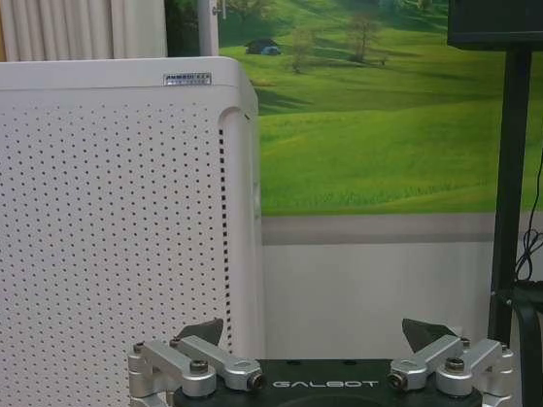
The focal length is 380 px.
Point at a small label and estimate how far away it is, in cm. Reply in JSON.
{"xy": [179, 78], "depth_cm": 54.9}
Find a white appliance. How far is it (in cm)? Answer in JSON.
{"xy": [120, 188], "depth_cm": 57.6}
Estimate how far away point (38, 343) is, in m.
0.619
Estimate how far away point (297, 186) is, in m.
1.080
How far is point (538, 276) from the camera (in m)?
1.092
